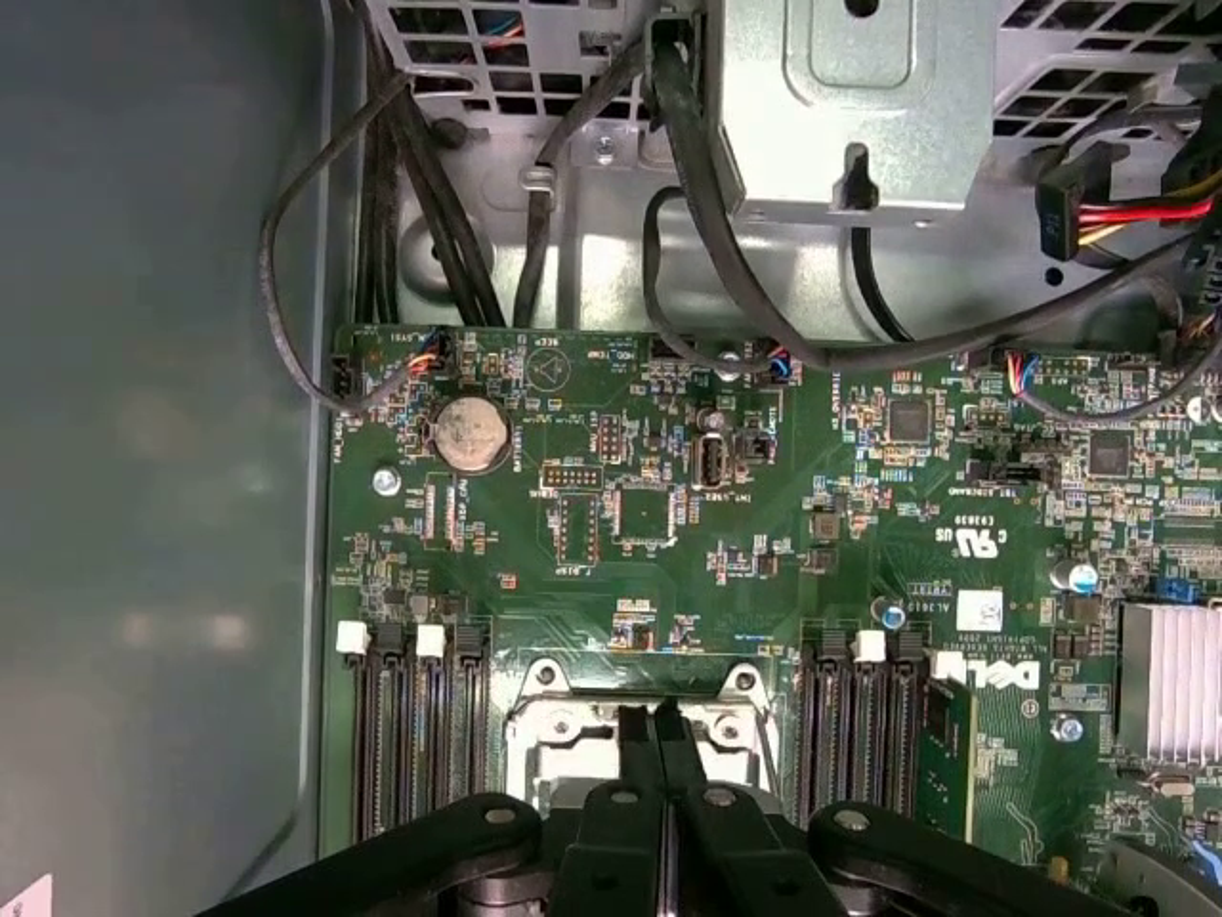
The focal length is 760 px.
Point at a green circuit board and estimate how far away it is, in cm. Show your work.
Pixel: (673, 524)
Edges: (328, 566), (1118, 628)
Apparent size = √((1118 − 328)² + (628 − 566)²) = 792 px
True size ≈ 22.5 cm
Depth = focal length × true size / apparent size = 760 × 22.5 / 792 = 21.6 cm
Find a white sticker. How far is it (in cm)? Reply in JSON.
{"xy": [978, 610], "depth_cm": 21.3}
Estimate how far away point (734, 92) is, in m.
0.13
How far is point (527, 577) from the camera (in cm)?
21.2
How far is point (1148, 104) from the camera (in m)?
0.19
